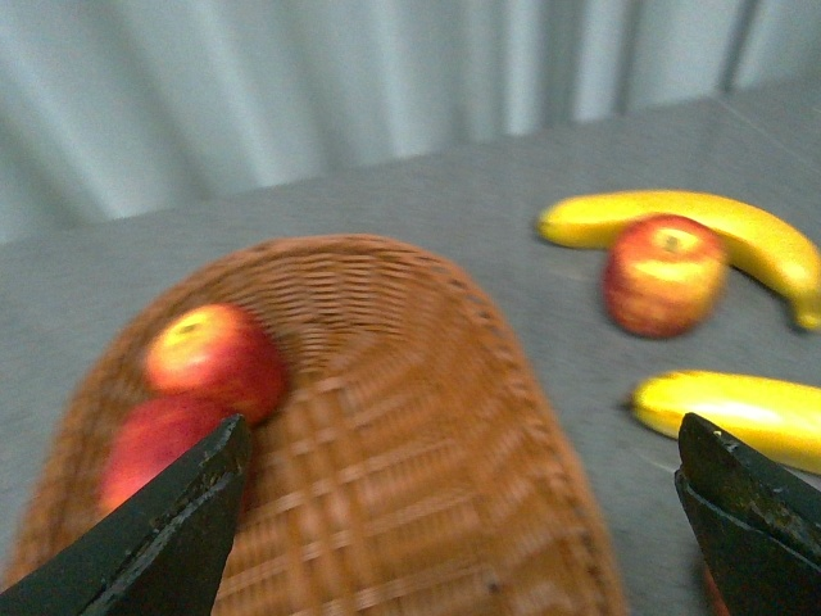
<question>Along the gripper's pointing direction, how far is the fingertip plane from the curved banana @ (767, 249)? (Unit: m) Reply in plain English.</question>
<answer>The forward distance from the fingertips along the gripper's axis to the curved banana @ (767, 249) is 0.233 metres.</answer>
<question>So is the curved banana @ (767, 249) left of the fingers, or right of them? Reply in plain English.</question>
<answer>In the photo, the curved banana @ (767, 249) is found to the right of the gripper.</answer>
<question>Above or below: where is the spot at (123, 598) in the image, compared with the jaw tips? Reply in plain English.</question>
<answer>The spot at (123, 598) appears below the jaw tips in the image.</answer>
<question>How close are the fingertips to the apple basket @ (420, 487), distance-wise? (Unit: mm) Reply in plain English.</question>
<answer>Straight-line range from the fingertips to the apple basket @ (420, 487): 186 millimetres.</answer>
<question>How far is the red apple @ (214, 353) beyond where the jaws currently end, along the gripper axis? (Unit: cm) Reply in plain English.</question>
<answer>Along the gripper's pointing direction, the red apple @ (214, 353) lies ahead of the fingertips by 14.9 centimetres.</answer>
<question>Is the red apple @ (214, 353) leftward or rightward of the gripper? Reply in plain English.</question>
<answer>The side of the gripper that the red apple @ (214, 353) is on is the left.</answer>
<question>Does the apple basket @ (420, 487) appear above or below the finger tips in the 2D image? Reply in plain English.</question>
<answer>In the 2D image, the apple basket @ (420, 487) is below the finger tips.</answer>
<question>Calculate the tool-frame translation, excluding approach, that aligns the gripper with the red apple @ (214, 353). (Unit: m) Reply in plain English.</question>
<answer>The in-plane displacement from the gripper axis to the red apple @ (214, 353) amounts to 0.113 metres to the left and 0.085 metres down.</answer>
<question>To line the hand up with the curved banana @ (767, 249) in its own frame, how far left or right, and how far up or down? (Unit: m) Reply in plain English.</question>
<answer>To center the curved banana @ (767, 249) on the tool axis, the gripper moves 0.227 metres to the right and 0.060 metres down.</answer>
